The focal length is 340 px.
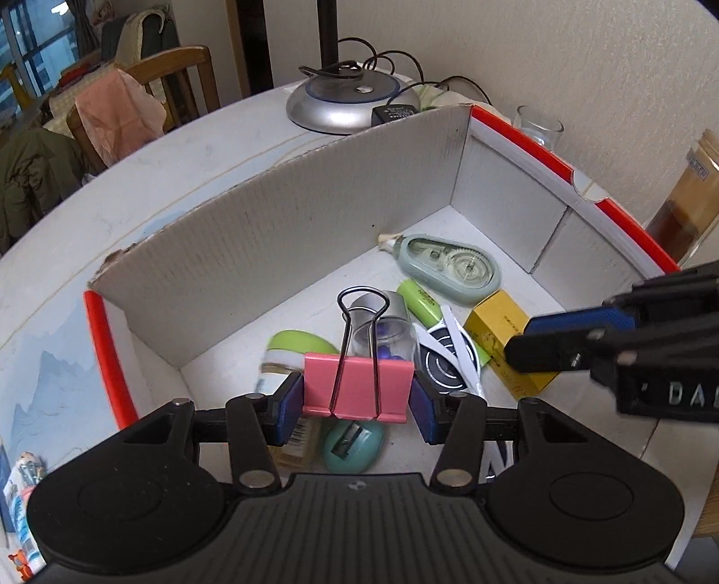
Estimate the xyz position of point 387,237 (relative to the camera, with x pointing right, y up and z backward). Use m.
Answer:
(0.025, 0.050, -0.267)

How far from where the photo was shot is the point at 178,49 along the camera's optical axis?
651 millimetres

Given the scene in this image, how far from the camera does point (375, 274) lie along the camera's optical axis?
0.859 ft

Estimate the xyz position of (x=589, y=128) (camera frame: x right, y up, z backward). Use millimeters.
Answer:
(340, 249, -355)

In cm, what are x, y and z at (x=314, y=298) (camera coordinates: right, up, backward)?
(-3.1, 0.0, -25.1)

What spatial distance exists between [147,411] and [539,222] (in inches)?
10.73

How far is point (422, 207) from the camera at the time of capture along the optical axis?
0.278m

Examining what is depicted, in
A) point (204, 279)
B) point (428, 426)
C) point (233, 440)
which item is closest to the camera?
point (233, 440)

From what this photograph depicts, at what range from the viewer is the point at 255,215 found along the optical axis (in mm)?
177

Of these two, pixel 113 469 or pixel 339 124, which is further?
pixel 339 124

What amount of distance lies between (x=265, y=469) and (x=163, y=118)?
1077mm

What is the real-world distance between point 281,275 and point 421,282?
10.4 centimetres

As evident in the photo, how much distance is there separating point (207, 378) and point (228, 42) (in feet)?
6.788

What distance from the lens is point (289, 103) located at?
1.309ft

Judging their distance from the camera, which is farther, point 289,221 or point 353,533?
point 289,221

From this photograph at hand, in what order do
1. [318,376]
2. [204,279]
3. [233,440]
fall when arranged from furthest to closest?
[204,279], [318,376], [233,440]

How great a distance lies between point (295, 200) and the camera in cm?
18.9

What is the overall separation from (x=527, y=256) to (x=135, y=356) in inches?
11.15

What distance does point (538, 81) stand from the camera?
37.0 cm

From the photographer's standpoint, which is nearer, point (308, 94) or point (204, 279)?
point (204, 279)

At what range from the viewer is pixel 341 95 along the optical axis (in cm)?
37.1

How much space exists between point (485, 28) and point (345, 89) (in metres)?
0.262

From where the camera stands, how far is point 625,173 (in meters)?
0.346
